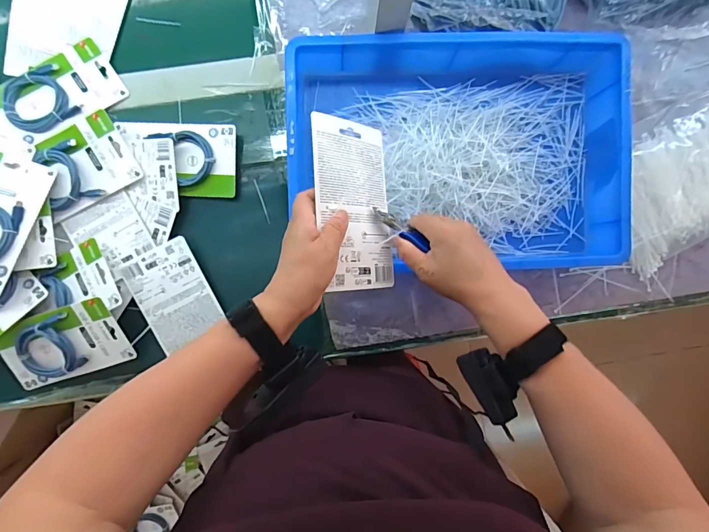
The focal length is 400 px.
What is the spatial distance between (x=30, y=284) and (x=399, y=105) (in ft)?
1.829

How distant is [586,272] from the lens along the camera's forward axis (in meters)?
0.571

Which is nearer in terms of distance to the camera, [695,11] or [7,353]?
[695,11]

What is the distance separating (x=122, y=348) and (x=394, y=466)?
43.1 centimetres

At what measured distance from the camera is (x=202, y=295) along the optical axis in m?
0.560

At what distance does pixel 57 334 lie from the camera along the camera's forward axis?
1.730ft

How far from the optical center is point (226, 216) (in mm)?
571

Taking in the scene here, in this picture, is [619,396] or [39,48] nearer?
[619,396]

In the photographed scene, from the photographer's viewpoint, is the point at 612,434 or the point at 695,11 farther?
the point at 695,11

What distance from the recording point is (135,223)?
0.553 metres

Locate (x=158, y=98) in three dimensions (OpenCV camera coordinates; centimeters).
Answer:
(-28.2, -24.1, 57.3)

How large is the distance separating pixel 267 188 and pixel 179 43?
0.796 ft

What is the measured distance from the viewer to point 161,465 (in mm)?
302

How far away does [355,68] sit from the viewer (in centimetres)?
53.0

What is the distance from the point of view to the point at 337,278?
1.322ft

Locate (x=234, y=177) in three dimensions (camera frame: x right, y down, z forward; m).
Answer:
(-0.168, -0.124, 0.558)

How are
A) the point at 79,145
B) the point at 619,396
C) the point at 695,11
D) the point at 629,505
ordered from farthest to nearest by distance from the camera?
the point at 79,145
the point at 695,11
the point at 619,396
the point at 629,505

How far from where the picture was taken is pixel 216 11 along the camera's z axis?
57.2 centimetres

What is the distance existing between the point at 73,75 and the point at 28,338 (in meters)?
0.366

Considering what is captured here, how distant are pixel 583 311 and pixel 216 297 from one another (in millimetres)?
531

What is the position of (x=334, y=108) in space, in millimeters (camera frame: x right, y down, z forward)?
(-28, -218, 553)

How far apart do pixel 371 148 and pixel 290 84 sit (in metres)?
0.139

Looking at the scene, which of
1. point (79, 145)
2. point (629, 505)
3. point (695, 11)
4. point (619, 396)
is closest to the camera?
point (629, 505)
